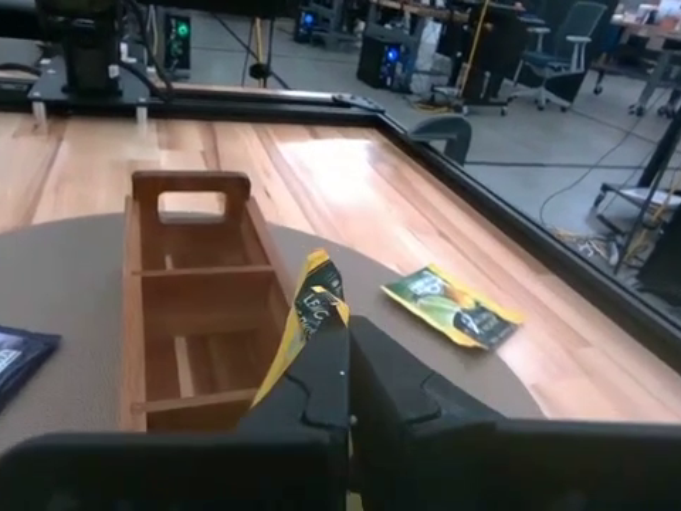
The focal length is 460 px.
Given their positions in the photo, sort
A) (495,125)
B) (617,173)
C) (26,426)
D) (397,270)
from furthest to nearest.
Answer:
(495,125), (617,173), (397,270), (26,426)

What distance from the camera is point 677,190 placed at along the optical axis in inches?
111.62

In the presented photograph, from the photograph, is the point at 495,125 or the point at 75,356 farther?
the point at 495,125

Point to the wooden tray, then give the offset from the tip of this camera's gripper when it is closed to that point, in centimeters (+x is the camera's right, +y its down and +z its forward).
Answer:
(199, 320), offset (-7.3, 1.4, 11.8)

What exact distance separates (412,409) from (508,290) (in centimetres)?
30.6

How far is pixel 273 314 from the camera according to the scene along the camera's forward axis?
0.23 meters

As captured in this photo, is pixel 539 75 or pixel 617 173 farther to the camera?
pixel 539 75

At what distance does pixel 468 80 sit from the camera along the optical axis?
4.42 metres

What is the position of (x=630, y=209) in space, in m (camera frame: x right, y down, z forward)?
(1.701, -0.271, 2.840)

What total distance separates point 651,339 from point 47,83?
61.9 cm

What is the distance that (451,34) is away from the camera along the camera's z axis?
4570 millimetres

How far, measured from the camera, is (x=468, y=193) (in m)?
0.48

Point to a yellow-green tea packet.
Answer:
[305, 320]

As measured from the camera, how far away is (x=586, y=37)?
4.82m

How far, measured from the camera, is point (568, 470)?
37 millimetres

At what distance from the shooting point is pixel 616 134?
15.248 feet

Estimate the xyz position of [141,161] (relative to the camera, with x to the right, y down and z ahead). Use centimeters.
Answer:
(-19.0, -9.0, 42.4)

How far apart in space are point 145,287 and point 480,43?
4.68 m

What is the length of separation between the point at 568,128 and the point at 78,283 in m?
5.08
